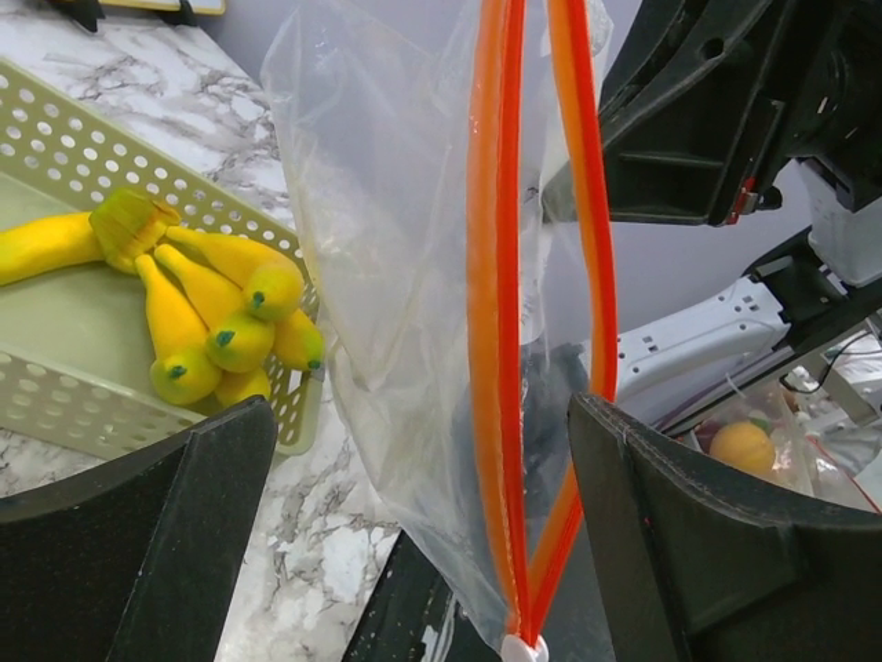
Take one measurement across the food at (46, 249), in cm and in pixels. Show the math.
Physical size ≈ 3.2 cm
Edges: (39, 219), (51, 269)
Size in pixels = sqrt((51 - 39)^2 + (269 - 219)^2) = 51 px
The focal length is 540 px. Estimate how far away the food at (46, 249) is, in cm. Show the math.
Depth = focal length * physical size / size in pixels = 540 * 3.2 / 51 = 33.9 cm
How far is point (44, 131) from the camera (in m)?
0.371
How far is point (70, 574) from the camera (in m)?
0.067
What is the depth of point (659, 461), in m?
0.094
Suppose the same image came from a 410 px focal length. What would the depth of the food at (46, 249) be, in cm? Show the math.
Depth = focal length * physical size / size in pixels = 410 * 3.2 / 51 = 25.7 cm
